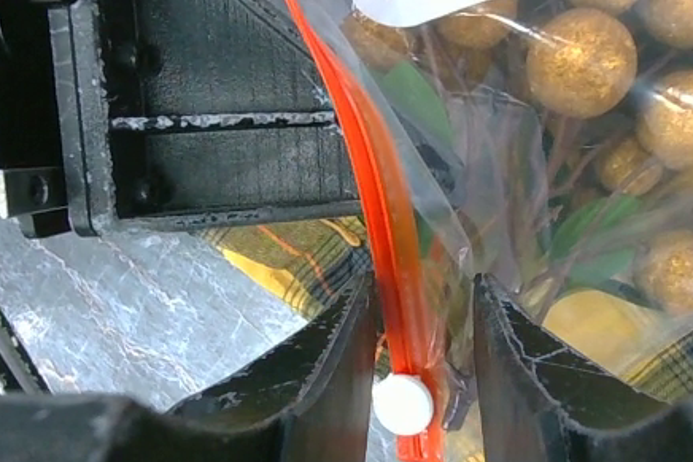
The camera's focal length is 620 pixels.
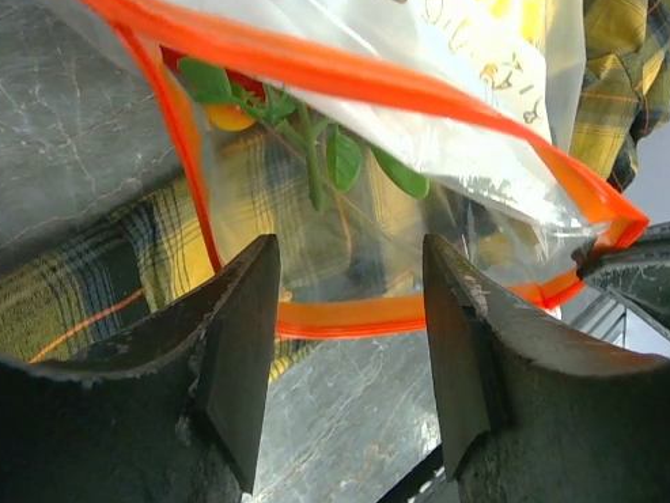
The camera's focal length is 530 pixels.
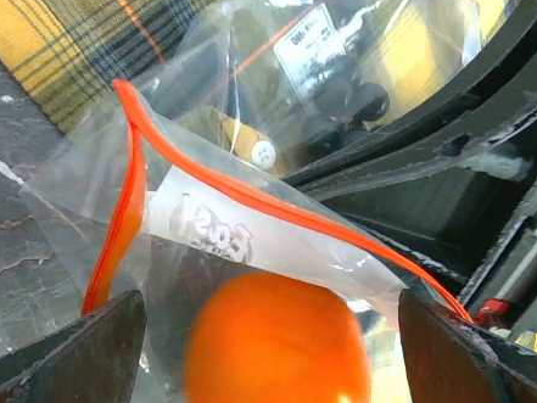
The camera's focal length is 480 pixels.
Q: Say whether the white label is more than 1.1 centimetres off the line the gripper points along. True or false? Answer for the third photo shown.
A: True.
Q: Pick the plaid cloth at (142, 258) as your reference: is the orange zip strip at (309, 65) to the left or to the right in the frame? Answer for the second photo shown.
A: Right.
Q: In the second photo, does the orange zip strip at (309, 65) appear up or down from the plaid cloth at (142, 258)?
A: Up.
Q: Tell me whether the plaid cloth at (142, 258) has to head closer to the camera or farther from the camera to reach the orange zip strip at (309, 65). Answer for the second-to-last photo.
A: Closer.
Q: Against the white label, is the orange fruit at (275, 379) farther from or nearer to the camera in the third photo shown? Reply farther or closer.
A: Closer.
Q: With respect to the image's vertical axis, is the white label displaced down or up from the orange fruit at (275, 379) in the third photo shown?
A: Up.
